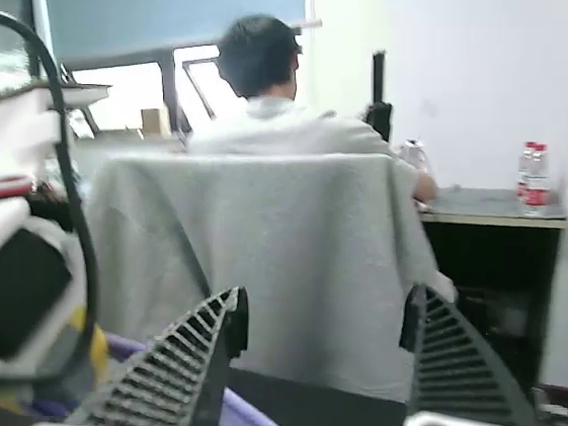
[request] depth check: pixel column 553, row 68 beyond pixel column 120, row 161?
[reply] Yes.
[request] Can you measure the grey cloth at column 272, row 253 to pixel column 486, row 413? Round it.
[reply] 52 centimeters.
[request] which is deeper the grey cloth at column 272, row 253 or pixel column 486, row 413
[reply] The grey cloth at column 272, row 253.
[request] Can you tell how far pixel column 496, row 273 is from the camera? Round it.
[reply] 143 centimeters.
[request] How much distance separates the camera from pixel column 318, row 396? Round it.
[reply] 42 centimeters.
